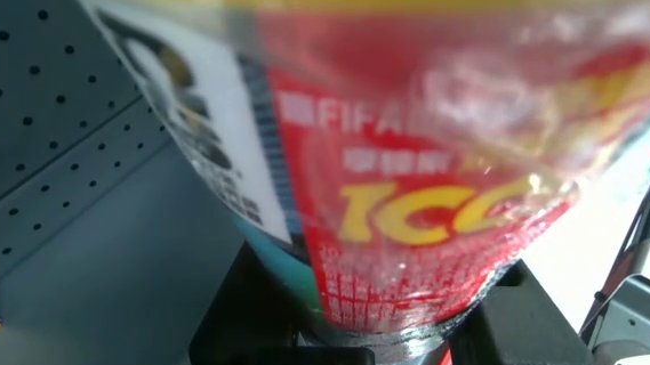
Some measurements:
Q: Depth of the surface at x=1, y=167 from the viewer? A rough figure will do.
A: Approximately 250 mm.
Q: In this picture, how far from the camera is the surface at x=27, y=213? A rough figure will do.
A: Approximately 274 mm.
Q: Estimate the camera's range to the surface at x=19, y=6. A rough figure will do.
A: Approximately 225 mm.
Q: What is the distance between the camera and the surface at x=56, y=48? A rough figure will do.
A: Approximately 250 mm.
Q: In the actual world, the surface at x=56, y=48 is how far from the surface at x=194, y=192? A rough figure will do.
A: Approximately 134 mm.
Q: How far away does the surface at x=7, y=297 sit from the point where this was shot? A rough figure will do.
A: Approximately 270 mm.
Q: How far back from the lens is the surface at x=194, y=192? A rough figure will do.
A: Approximately 317 mm.
